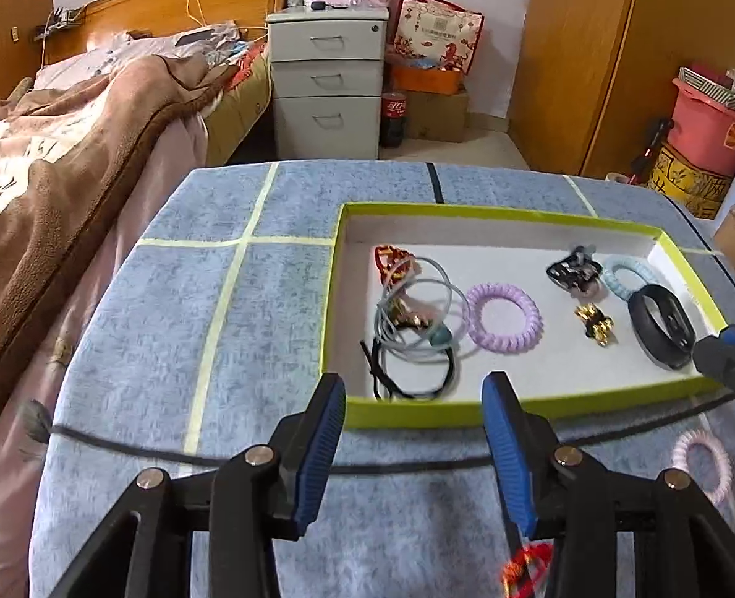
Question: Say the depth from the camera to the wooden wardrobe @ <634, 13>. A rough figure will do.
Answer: roughly 571 mm

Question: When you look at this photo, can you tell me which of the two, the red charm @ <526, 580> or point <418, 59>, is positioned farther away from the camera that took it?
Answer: point <418, 59>

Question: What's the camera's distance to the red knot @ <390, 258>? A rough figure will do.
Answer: roughly 251 mm

